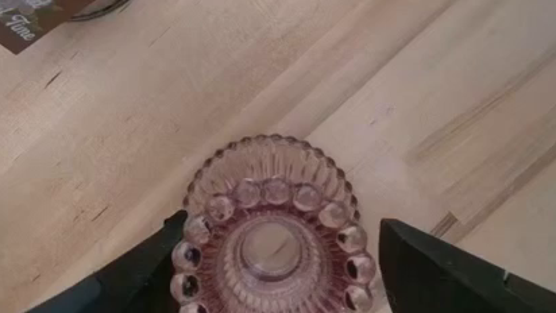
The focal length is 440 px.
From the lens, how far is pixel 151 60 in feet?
0.565

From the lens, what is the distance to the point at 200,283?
89 mm

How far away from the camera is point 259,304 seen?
0.096 m

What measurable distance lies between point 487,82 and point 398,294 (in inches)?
4.49

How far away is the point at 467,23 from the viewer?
6.95 inches

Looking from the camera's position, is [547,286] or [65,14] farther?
[547,286]

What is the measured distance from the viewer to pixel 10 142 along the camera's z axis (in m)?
0.169

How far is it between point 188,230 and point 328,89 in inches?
4.03

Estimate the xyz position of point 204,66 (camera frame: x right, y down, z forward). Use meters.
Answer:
(-0.029, -0.036, 0.173)

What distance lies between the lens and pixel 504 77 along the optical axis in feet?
0.579

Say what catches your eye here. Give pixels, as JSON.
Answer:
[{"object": "pinkish ribbed glass holder", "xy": [270, 255]}]

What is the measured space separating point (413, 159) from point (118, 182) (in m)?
0.117

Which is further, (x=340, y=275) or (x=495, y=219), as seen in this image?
(x=495, y=219)

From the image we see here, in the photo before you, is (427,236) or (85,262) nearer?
(427,236)

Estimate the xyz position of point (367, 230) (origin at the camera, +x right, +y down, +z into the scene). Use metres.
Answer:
(0.035, 0.029, 0.173)

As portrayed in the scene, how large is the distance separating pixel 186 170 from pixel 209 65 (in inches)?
1.68

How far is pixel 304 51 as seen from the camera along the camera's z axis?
0.174m

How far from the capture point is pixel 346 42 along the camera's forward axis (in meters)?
0.175
